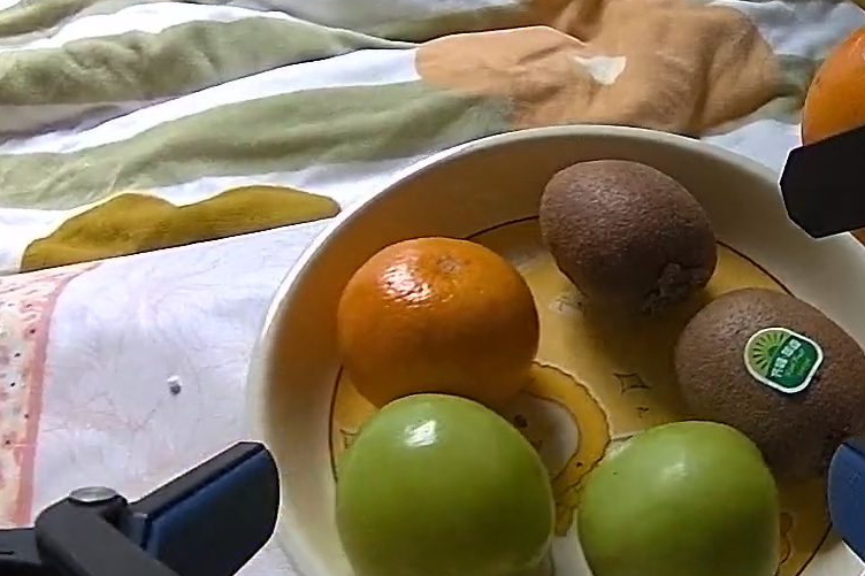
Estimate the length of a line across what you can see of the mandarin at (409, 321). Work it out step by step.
Real size ≈ 5.8 cm
Edges: (336, 321), (538, 321)
Apparent size = 538 − 336 = 202 px
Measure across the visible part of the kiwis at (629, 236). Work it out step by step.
Real size ≈ 4.7 cm
Edges: (577, 289), (681, 185)
Apparent size = √((681 − 577)² + (289 − 185)²) = 147 px
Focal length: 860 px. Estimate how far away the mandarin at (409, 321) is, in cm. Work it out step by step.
Distance from the camera = focal length × real size / apparent size = 860 × 5.8 / 202 = 24.7 cm
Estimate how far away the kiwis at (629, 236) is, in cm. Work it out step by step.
Distance from the camera = focal length × real size / apparent size = 860 × 4.7 / 147 = 27.5 cm
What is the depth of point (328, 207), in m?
0.573
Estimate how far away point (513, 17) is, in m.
0.723
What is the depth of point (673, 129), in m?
0.635
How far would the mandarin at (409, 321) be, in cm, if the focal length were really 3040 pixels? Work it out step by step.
Distance from the camera = focal length × real size / apparent size = 3040 × 5.8 / 202 = 87.3 cm
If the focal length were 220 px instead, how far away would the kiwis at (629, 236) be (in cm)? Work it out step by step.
Distance from the camera = focal length × real size / apparent size = 220 × 4.7 / 147 = 7.0 cm
